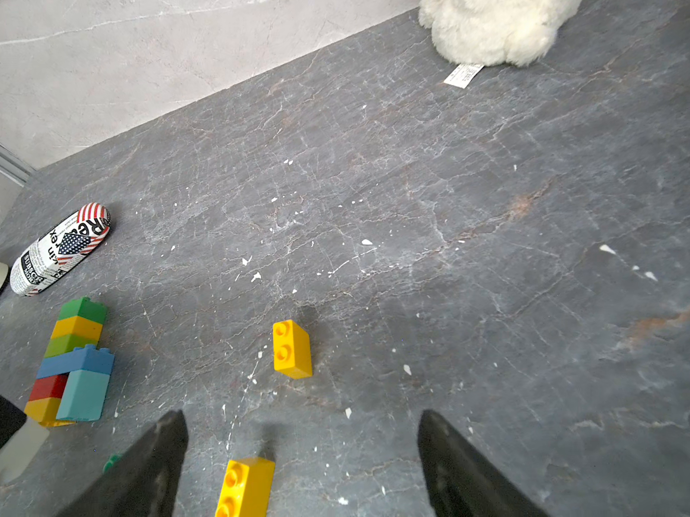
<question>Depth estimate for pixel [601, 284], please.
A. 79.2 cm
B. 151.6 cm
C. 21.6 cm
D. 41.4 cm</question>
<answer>C.</answer>
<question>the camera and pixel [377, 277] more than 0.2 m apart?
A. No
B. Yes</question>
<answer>B.</answer>
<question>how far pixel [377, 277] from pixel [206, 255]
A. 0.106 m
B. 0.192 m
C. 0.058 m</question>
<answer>B.</answer>
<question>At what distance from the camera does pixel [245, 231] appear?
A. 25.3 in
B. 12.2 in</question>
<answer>B.</answer>
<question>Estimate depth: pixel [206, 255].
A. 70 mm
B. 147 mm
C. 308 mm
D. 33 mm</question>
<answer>C.</answer>
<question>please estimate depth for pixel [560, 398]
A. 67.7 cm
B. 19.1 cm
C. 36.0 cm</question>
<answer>B.</answer>
